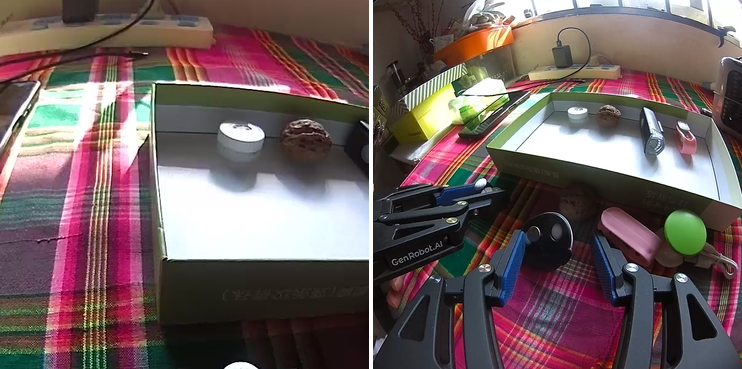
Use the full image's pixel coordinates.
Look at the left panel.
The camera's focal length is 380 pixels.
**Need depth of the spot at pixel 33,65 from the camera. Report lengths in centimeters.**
~35.8 centimeters

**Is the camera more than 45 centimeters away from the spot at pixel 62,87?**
no

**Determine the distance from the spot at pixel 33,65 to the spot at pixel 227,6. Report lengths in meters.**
~0.302 meters

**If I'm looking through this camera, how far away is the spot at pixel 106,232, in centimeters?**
~17.3 centimeters

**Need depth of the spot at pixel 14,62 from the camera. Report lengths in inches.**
~14.5 inches

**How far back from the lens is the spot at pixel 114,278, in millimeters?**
~153 millimeters

